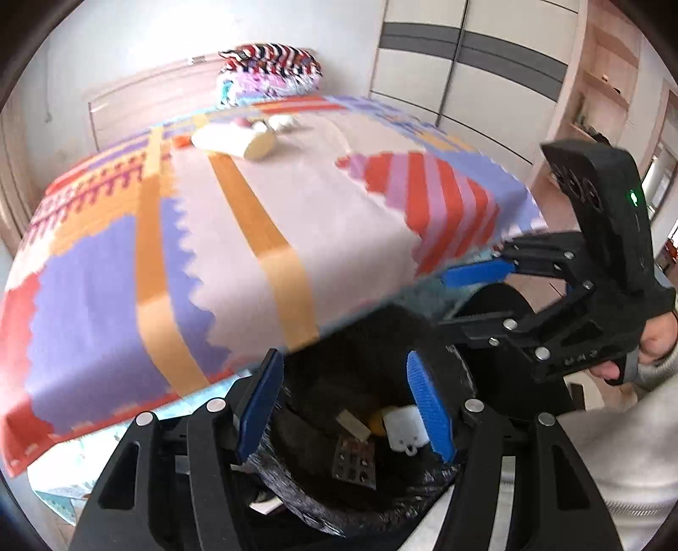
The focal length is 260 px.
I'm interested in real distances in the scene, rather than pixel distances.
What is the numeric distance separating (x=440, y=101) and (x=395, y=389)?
2068mm

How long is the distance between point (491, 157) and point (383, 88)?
1.197 metres

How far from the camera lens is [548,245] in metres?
0.154

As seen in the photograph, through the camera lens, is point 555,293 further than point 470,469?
Yes

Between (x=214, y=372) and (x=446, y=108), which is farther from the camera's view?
(x=446, y=108)

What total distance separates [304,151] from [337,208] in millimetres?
124

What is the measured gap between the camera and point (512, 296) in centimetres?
40.3

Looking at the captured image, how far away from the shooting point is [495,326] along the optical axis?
0.126m

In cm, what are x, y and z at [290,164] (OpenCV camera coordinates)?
(-6.0, -13.5, 25.2)

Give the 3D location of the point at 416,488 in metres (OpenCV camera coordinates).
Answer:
(0.071, 0.201, 0.201)

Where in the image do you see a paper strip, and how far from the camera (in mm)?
(353, 424), 350 mm

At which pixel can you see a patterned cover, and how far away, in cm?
[254, 237], 17.6 cm

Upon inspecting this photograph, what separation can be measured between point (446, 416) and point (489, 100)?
1989 millimetres

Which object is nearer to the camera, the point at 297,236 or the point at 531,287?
the point at 297,236

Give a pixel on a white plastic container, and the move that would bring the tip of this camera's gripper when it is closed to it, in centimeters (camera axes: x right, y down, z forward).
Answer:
(404,428), offset (8.2, 15.9, 19.0)

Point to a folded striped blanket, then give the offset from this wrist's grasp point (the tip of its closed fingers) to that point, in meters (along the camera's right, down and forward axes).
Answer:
(269,72), offset (-0.466, -1.358, 0.987)

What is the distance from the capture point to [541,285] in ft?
4.315

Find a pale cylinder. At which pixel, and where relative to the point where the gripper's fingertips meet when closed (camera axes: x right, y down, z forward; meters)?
[237,142], offset (-0.115, -0.192, 0.097)

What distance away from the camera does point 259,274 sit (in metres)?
0.157

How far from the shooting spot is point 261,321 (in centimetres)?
15.8

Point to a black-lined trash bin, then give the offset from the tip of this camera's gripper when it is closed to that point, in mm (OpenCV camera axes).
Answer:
(305, 500), offset (-34, 141, 32)

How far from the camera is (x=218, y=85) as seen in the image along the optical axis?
121.3cm

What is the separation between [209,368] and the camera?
148mm
